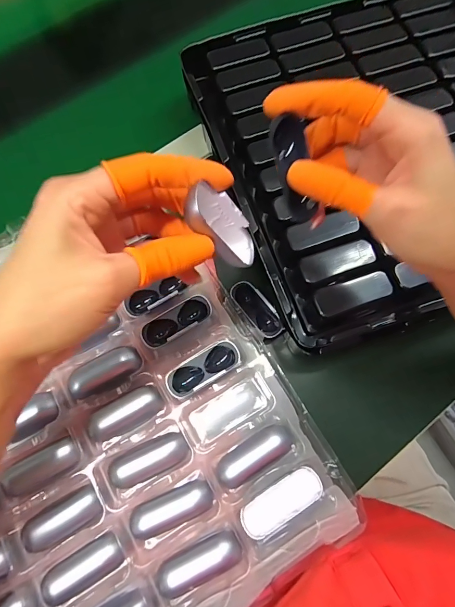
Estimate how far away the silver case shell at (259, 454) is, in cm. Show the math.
Endpoints: (219, 480), (288, 431)
Physical size ≈ 6.3 cm
Size in the image = sqrt((288 - 219)^2 + (480 - 431)^2) = 85 px
Focal length ≈ 360 px
Distance from the camera = focal length * physical size / size in the image = 360 * 6.3 / 85 = 26.7 cm
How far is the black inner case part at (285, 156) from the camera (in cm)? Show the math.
Endpoints: (284, 114), (303, 223)
Physical size ≈ 6.2 cm
Size in the image = sqrt((303 - 284)^2 + (223 - 114)^2) = 111 px
Distance from the camera = focal length * physical size / size in the image = 360 * 6.2 / 111 = 20.1 cm
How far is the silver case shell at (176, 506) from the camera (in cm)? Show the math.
Endpoints: (130, 529), (211, 491)
Physical size ≈ 6.4 cm
Size in the image = sqrt((211 - 130)^2 + (529 - 491)^2) = 89 px
Distance from the camera = focal length * physical size / size in the image = 360 * 6.4 / 89 = 25.9 cm
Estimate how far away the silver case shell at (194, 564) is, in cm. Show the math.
Endpoints: (157, 587), (239, 543)
Physical size ≈ 6.3 cm
Size in the image = sqrt((239 - 157)^2 + (587 - 543)^2) = 93 px
Distance from the camera = focal length * physical size / size in the image = 360 * 6.3 / 93 = 24.4 cm
